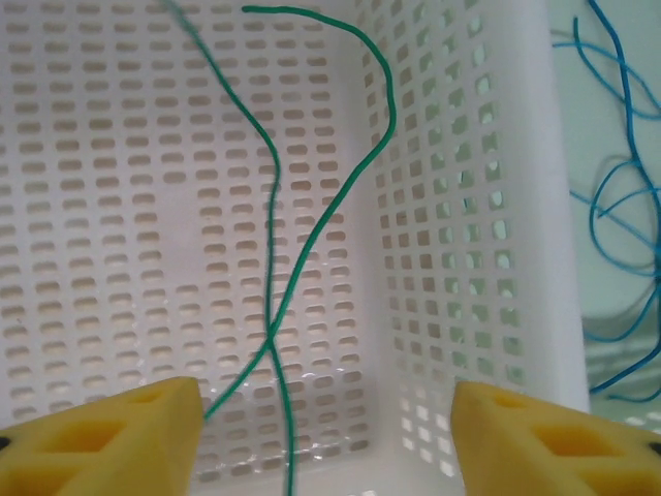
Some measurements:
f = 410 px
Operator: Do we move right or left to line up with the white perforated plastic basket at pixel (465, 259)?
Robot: right
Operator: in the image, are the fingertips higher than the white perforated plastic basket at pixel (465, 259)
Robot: no
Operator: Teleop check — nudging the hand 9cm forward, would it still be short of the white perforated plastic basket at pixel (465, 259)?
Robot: no
